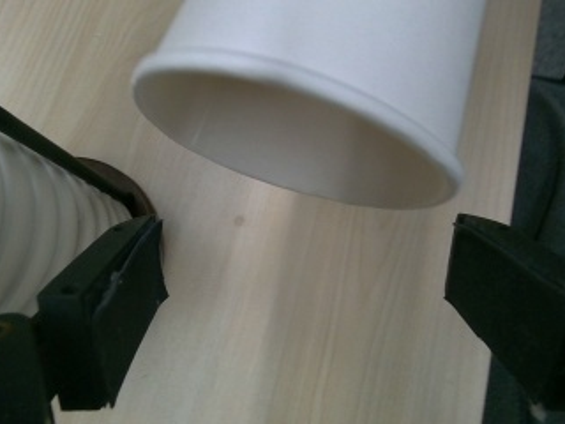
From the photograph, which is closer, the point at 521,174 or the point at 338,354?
the point at 338,354

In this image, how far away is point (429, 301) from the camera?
0.217 metres

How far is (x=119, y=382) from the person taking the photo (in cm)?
6.7

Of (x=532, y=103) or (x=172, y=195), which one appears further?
(x=532, y=103)

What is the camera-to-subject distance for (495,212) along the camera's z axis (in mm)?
228

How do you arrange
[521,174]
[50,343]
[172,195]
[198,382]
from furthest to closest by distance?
1. [521,174]
2. [172,195]
3. [198,382]
4. [50,343]

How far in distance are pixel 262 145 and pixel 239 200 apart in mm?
105

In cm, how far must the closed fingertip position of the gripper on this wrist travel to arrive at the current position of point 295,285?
11.0

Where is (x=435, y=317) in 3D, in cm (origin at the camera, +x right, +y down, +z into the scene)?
(8.4, 5.8, 21.5)

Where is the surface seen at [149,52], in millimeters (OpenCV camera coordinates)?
(-89, -107, 252)

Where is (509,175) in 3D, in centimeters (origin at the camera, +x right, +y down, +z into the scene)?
(13.5, -2.2, 23.3)

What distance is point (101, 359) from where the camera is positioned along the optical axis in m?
0.060

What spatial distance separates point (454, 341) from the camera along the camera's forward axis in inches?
8.35

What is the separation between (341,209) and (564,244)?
187mm

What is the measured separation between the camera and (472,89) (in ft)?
0.807

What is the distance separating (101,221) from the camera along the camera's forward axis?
17.3cm

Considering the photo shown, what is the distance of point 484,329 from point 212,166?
18.3cm

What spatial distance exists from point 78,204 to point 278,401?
14.3 cm

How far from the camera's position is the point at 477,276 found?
80 mm

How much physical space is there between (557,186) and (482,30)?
140 millimetres

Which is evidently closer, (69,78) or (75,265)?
(75,265)

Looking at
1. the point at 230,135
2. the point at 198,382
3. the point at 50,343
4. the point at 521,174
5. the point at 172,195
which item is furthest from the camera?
the point at 521,174

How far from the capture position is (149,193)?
23.0cm

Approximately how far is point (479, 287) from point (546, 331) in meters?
0.016

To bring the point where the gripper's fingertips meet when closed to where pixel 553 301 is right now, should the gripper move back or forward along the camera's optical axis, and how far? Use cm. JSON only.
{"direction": "back", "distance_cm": 5.2}

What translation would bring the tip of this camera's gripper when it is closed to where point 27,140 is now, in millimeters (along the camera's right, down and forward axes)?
(-92, -32, 13)

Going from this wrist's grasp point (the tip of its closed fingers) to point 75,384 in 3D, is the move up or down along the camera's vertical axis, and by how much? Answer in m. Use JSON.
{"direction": "down", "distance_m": 0.020}
